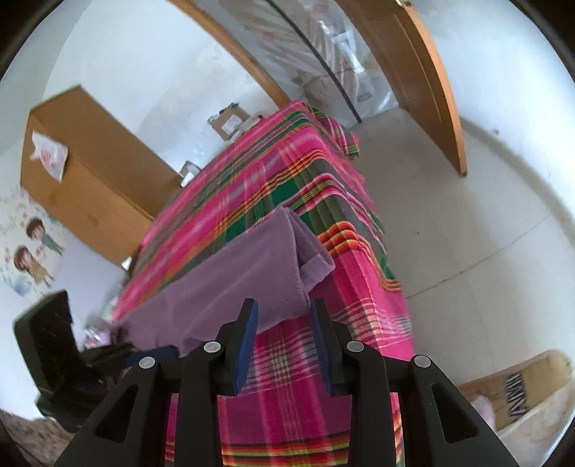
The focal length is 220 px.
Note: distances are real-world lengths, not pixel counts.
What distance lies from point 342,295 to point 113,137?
1856 mm

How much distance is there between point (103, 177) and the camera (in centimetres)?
99.2

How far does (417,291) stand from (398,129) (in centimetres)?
125.7

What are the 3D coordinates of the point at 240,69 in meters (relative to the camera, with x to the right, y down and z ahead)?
(-0.300, -1.153, 1.075)

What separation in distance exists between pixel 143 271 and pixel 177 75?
55.03 inches

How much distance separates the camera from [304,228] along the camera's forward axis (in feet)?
0.628

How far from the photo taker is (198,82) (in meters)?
1.106

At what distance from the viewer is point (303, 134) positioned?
336 mm

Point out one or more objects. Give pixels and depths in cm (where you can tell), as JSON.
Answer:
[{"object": "plaid bed cover", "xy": [295, 363], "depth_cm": 13.4}, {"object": "cardboard box", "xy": [518, 387]}]

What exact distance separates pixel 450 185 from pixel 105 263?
2630 mm

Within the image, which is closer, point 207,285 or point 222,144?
point 207,285

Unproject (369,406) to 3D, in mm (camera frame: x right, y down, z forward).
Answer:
(25, 48, 50)

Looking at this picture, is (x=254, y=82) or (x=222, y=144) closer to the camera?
(x=254, y=82)

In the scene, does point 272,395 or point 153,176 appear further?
point 153,176

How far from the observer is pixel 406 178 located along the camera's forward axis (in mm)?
1086

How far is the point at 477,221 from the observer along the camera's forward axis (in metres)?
0.705

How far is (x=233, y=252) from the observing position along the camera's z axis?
22.2 centimetres

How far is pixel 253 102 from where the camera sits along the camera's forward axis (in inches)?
49.65
